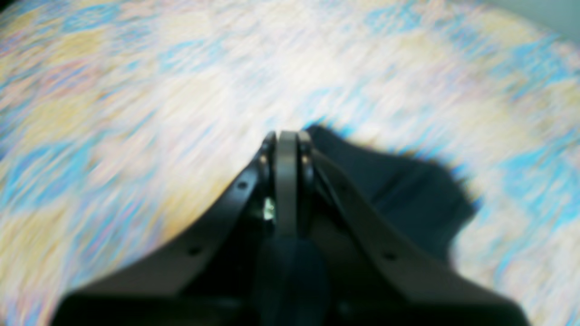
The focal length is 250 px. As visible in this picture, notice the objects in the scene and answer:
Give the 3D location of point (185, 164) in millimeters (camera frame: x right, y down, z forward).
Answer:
(-116, 1, 277)

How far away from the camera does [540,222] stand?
0.23m

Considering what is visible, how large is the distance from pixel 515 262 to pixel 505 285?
25 mm

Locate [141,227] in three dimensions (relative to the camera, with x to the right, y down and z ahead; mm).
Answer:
(-145, 62, 241)

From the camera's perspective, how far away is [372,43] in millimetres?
381

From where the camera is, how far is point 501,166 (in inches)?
10.54

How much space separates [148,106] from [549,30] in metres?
0.62

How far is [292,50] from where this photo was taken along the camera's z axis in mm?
378

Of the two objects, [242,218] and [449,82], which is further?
[449,82]

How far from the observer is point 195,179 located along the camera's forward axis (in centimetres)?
26.8

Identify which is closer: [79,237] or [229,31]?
[79,237]

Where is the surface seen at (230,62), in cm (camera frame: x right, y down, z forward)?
(-8.7, -14.8, 36.3)

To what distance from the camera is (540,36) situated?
383 mm

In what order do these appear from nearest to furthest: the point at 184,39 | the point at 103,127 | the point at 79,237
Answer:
1. the point at 79,237
2. the point at 103,127
3. the point at 184,39

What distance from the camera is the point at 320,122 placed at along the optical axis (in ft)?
1.00

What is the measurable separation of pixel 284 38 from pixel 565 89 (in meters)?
0.40

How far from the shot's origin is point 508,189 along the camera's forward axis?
254 millimetres

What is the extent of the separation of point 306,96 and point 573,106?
342 mm

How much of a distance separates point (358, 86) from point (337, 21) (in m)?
0.15

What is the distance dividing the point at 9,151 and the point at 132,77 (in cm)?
16.3

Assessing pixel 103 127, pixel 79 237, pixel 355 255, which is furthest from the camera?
pixel 103 127

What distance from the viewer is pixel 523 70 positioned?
34.5cm

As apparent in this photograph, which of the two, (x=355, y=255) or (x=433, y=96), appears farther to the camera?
(x=433, y=96)
